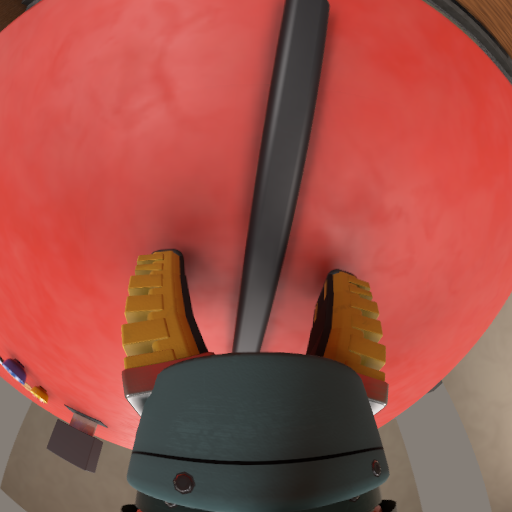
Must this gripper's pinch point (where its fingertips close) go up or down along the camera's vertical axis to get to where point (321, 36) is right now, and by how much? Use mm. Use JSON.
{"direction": "up", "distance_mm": 116}

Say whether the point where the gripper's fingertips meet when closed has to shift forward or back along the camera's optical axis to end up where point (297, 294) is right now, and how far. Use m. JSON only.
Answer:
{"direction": "forward", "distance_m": 0.024}

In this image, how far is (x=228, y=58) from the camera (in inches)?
2.89

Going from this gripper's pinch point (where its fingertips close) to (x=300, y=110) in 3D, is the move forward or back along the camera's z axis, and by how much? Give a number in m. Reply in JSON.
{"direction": "back", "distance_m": 0.039}

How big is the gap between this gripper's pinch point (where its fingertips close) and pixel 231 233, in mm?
34

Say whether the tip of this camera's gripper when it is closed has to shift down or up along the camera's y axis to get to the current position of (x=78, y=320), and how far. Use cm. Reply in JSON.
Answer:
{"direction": "down", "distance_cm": 4.4}

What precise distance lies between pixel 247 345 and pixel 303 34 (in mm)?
185

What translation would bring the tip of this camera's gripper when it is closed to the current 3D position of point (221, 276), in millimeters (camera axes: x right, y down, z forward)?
(-20, -7, 16)

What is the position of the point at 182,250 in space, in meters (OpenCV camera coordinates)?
(-0.043, -0.003, 0.123)

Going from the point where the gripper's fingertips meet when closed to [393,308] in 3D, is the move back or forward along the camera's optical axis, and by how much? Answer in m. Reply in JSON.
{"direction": "forward", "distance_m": 0.035}

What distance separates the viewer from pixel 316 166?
101 mm

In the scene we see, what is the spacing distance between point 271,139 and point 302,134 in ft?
0.045

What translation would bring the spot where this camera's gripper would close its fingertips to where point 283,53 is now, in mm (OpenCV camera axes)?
(12, -105, -52)

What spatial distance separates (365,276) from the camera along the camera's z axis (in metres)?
0.135

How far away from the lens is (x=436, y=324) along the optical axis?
0.556ft

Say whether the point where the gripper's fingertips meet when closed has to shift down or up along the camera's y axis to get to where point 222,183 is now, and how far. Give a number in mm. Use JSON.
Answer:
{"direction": "up", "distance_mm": 55}

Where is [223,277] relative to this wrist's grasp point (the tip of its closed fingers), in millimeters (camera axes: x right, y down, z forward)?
(-19, -6, 16)

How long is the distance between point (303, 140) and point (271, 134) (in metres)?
0.014

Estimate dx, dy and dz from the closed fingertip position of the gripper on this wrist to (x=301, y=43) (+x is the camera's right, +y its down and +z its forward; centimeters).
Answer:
(2.0, -11.0, -5.6)

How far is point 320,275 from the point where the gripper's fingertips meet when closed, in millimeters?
45
